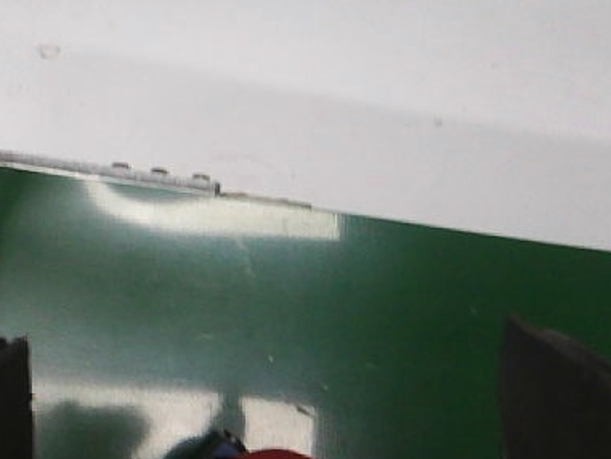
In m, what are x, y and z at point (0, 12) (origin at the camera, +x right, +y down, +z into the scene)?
(-0.133, -0.095, 0.336)

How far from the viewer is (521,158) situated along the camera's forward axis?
1.236ft

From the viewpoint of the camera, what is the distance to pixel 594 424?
0.095 m

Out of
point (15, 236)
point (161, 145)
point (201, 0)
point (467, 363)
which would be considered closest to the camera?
point (15, 236)

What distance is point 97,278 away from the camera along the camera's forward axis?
253mm

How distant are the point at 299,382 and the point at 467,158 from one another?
0.518ft

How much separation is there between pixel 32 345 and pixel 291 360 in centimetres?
8.3

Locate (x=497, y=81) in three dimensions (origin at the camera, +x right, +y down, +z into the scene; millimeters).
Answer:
(93, -72, 385)

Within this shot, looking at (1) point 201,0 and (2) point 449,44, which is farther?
(2) point 449,44

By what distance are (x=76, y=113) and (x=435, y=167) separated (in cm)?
16.3

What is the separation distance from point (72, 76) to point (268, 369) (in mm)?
162

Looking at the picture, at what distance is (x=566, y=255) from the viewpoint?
29.2 cm

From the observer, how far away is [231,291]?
0.262m

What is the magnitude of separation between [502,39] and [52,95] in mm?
217

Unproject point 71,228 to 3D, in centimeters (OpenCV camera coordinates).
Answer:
(-7.6, 0.0, 25.4)

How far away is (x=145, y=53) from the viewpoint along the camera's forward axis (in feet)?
1.135

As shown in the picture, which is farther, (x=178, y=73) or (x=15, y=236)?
(x=178, y=73)

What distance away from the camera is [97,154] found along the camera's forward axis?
330mm

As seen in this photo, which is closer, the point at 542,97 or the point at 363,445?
the point at 363,445

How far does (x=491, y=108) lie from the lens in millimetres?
380

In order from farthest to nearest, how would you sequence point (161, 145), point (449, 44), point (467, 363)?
point (449, 44)
point (161, 145)
point (467, 363)

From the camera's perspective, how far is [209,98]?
34.8 cm

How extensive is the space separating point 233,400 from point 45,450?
0.059 metres
